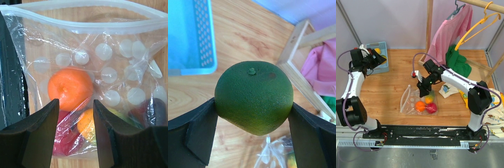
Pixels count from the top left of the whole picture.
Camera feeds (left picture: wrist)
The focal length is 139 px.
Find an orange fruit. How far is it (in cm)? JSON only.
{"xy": [70, 89], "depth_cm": 21.4}
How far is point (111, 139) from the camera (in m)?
0.063
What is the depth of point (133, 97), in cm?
23.8
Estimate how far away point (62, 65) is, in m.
0.279
